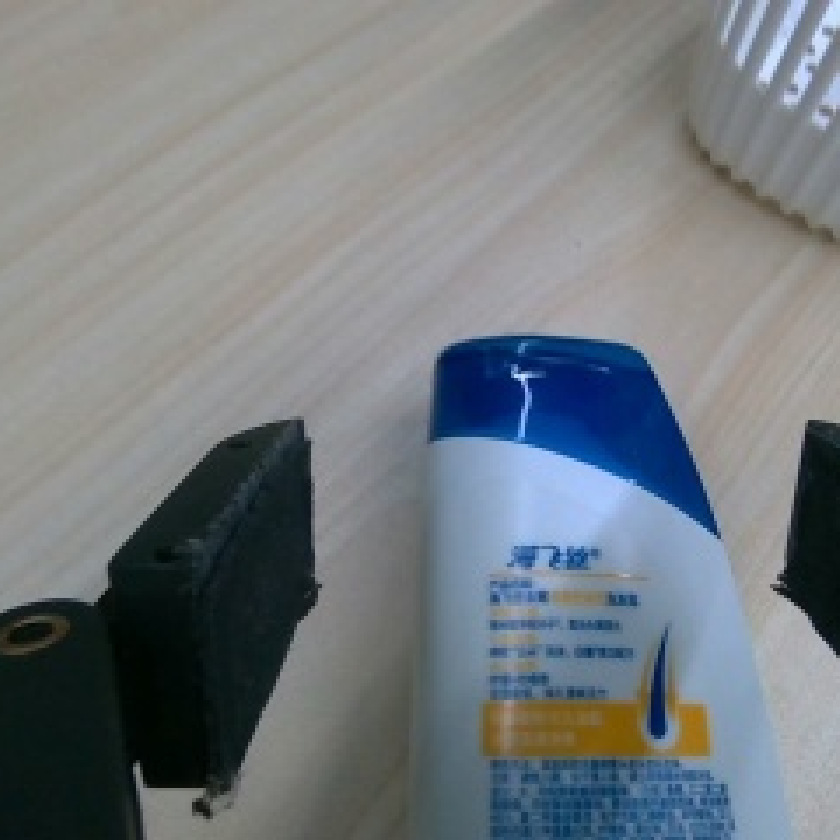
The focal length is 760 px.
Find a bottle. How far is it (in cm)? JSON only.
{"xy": [593, 726], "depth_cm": 11.1}
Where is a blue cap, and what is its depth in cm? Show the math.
Position in the image: (561, 393)
Opposite edges: (439, 362), (684, 444)
Apparent size = sqrt((684 - 439)^2 + (444 - 362)^2) = 258 px
Real size: about 4.7 cm
Distance from the camera = focal length * real size / apparent size = 760 * 4.7 / 258 = 13.8 cm
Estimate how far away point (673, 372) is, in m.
0.177
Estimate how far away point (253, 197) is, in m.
0.190
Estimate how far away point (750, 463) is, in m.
0.169
